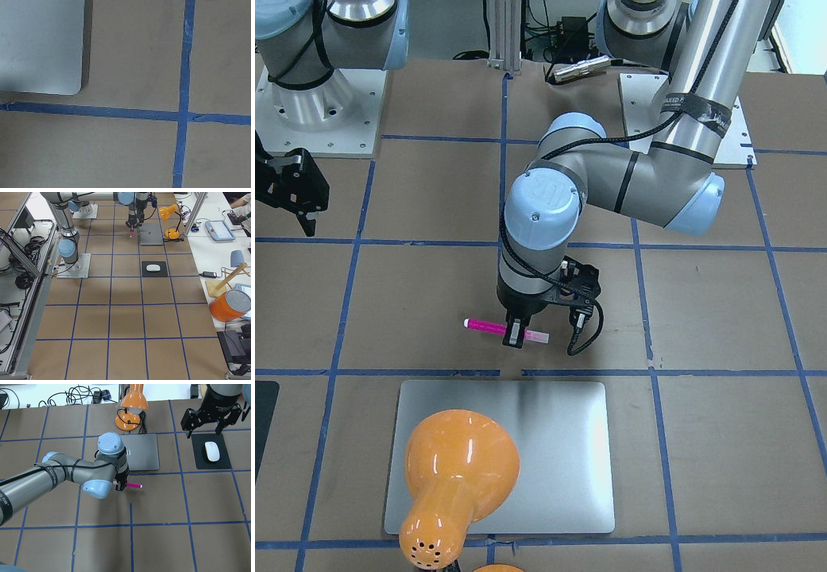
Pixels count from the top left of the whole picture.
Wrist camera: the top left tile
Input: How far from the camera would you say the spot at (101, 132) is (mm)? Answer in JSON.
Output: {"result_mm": 461}
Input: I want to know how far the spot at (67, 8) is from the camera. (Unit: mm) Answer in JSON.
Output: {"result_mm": 449}
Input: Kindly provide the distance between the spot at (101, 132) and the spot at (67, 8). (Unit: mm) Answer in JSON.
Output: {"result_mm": 130}
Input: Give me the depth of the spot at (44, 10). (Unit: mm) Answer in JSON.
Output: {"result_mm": 451}
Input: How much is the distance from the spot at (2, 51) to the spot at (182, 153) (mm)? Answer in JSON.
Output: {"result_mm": 212}
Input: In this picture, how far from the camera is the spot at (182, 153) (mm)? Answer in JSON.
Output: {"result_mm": 457}
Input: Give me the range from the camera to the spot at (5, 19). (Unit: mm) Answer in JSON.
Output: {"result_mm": 454}
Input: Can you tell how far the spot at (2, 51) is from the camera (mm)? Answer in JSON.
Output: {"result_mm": 456}
